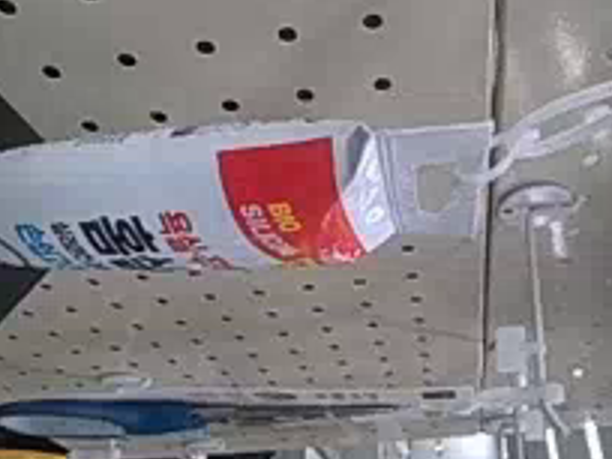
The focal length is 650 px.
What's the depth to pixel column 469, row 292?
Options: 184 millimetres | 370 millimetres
370 millimetres
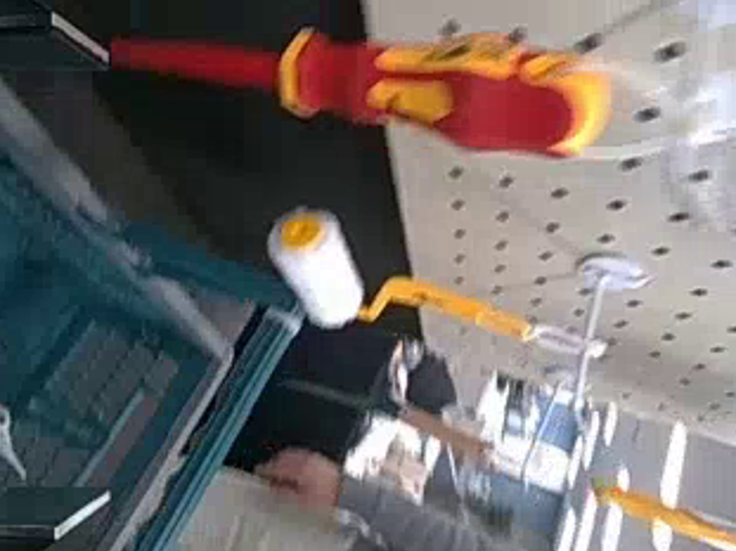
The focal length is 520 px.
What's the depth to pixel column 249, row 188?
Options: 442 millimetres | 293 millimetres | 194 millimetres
442 millimetres
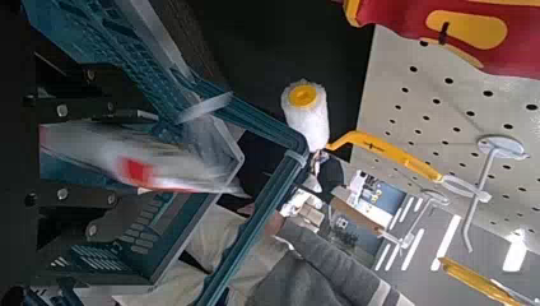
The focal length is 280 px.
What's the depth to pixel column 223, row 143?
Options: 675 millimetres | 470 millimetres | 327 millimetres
327 millimetres
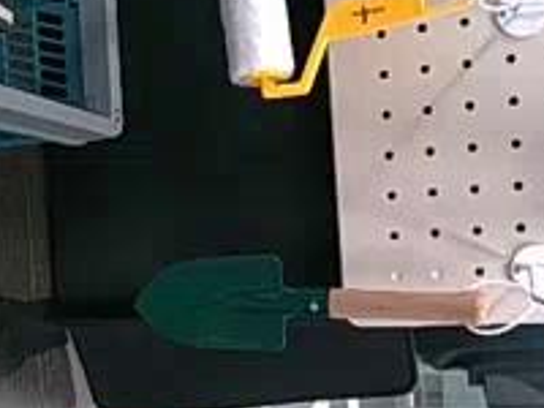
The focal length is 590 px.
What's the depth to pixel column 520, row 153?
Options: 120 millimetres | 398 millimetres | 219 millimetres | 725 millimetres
398 millimetres
